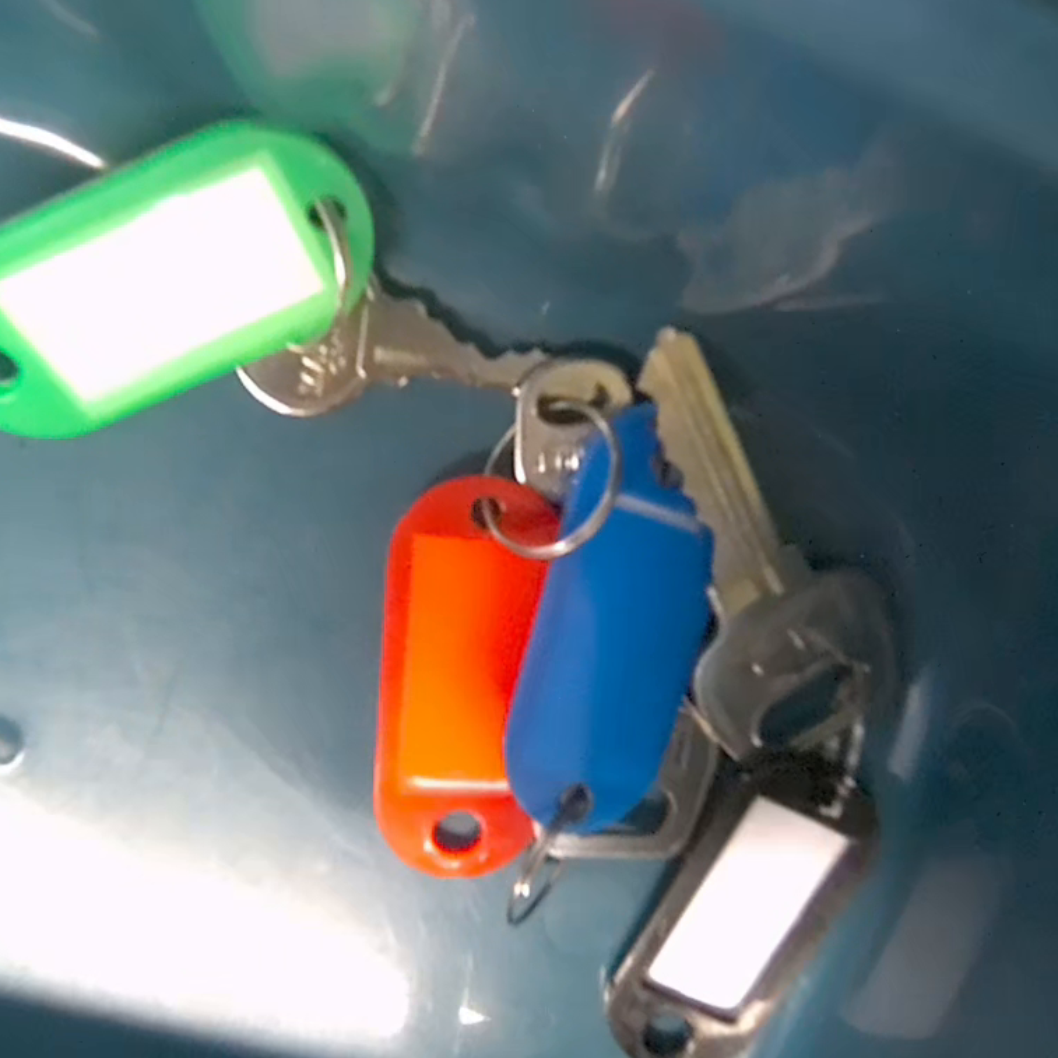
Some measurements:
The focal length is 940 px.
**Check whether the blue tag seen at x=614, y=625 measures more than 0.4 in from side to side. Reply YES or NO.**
YES

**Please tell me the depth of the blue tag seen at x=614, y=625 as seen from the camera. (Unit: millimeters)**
about 108 mm

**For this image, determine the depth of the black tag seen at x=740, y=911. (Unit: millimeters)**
about 123 mm

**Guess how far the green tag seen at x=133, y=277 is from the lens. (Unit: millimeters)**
about 94 mm

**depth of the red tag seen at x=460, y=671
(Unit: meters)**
about 0.112 m

